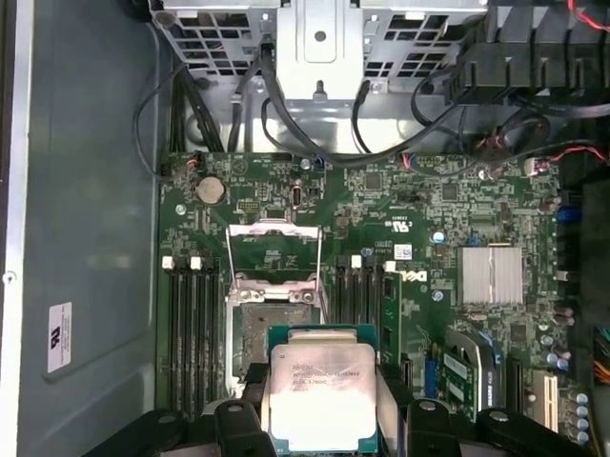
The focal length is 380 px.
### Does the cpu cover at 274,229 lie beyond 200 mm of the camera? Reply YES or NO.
YES

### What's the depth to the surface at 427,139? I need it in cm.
30.0 cm

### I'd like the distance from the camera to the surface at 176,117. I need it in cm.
30.5 cm

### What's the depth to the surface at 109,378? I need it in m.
0.220 m

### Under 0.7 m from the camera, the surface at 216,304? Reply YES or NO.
YES

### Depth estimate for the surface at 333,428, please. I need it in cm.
15.2 cm

